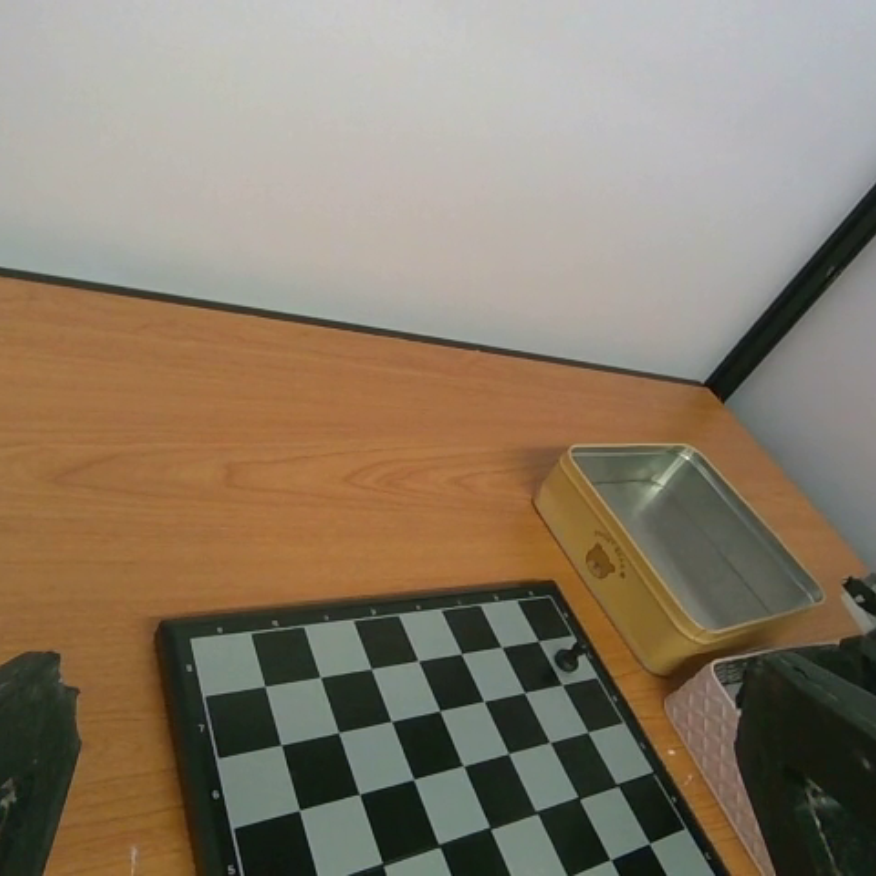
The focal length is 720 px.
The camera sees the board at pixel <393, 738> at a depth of 37.3 centimeters.
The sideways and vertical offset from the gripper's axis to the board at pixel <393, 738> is 0.6 centimeters to the left and 22.6 centimeters down.
